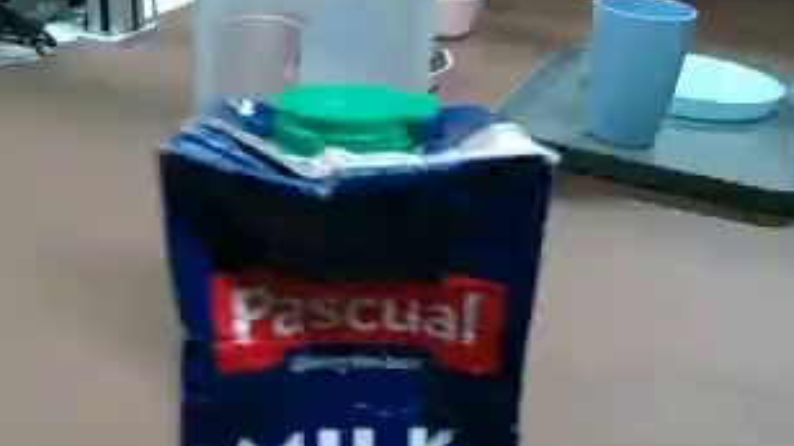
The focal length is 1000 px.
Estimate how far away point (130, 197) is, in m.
0.63
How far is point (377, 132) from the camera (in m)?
0.20
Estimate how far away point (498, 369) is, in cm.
19.4
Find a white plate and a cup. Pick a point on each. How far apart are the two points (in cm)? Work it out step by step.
White plate: at (720, 91), depth ≈ 88.6 cm
Cup: at (640, 34), depth ≈ 74.1 cm
Offset across the image ≈ 9.9 cm
Depth offset = 88.6 - 74.1 = 14.5 cm
Distance = √(offset across the image² + depth offset²) = √(9.9² + 14.5²) = 17.6 cm
